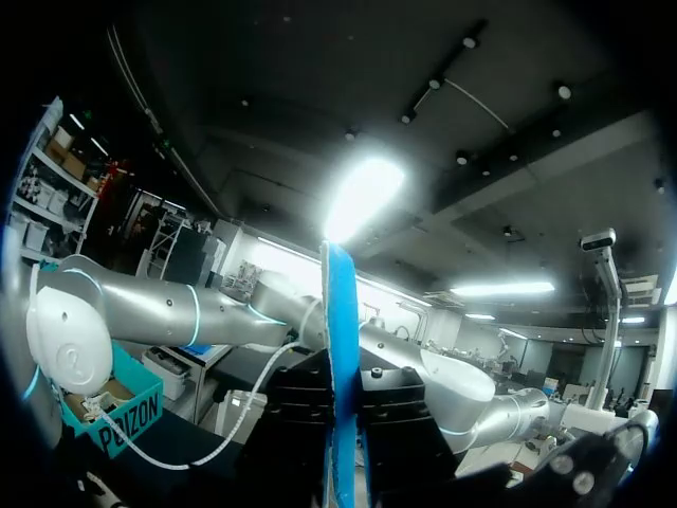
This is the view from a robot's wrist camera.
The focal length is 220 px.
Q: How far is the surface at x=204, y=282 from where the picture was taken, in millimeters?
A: Estimated at 1605 mm.
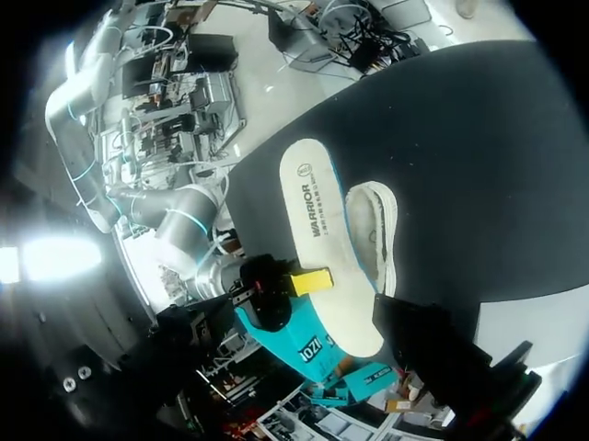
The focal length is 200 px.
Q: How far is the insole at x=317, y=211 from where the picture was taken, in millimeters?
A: Estimated at 182 mm.
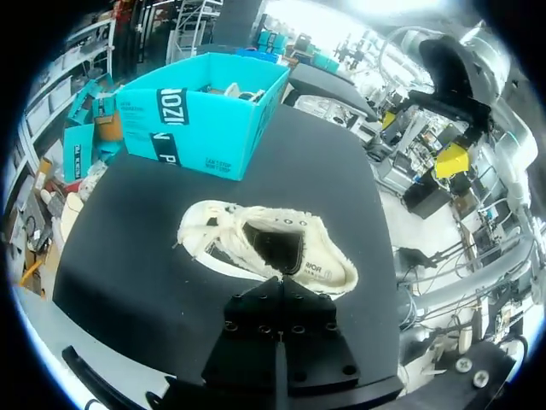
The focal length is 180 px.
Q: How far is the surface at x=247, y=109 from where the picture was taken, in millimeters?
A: Estimated at 210 mm.
